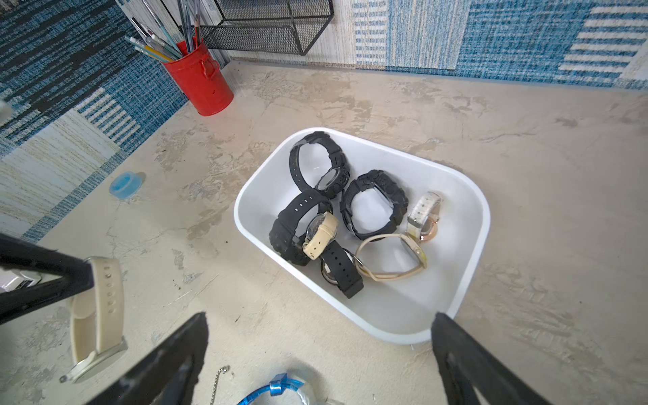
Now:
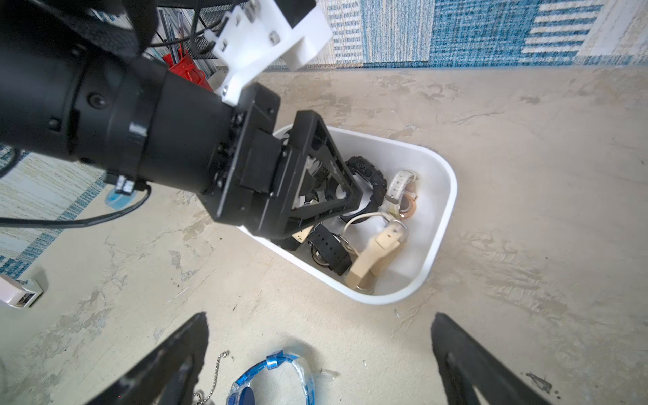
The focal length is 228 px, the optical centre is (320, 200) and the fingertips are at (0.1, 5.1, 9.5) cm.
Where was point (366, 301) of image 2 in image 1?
[377, 333]
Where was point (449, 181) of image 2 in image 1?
[480, 210]
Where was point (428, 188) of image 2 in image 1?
[454, 212]
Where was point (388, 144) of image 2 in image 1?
[413, 161]
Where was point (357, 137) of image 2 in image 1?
[378, 149]
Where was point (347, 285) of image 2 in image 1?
[356, 311]
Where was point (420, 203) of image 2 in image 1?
[443, 226]
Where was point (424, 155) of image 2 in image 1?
[453, 177]
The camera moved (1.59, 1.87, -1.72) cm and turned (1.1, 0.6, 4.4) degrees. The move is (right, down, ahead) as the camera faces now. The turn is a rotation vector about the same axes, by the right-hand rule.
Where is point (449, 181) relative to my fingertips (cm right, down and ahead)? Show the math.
Match in image 1: (480, 210)
Lens distortion: small
Corrected for the turn = (480, 210) rotated by (-1.1, -0.6, -4.4) degrees = (477, 202)
Disparity in x = 477 - 449 = 28 px
Pixels from centre = 477 - 320 = 157 px
Depth = (focal length * move right - pixels from centre * move ahead) / disparity = (228 * 1.59 - 157 * (-1.72)) / 28 = (362.52 - (-270.04)) / 28 = 632.56 / 28 = 22.6 cm
Right of the camera = (x - centre x) * depth / focal length = (449 - 320) * 22.6 / 228 = 12.8 cm
Down from the camera = (y - centre y) * depth / focal length = (181 - 200) * 22.6 / 228 = -1.9 cm
Offset = (right, down, depth) - fingertips = (12.8, -1.9, 22.6) - (0.1, 5.1, 9.5) = (12.7, -7.0, 13.1) cm
Between the fingers? no
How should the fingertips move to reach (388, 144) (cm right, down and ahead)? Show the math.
Match in image 1: (413, 161)
Lens distortion: small
Corrected for the turn = (413, 161) rotated by (-1.1, -0.6, -4.4) degrees = (407, 159)
Disparity in x = 407 - 388 = 19 px
Pixels from centre = 407 - 320 = 87 px
Depth = (focal length * move right - pixels from centre * move ahead) / disparity = (228 * 1.59 - 87 * (-1.72)) / 19 = (362.52 - (-149.64)) / 19 = 512.16 / 19 = 27.0 cm
Right of the camera: about 8.1 cm
Down from the camera: about -6.3 cm
Offset = (right, down, depth) - fingertips = (8.1, -6.3, 27.0) - (0.1, 5.1, 9.5) = (8.0, -11.4, 17.5) cm
Between the fingers? no
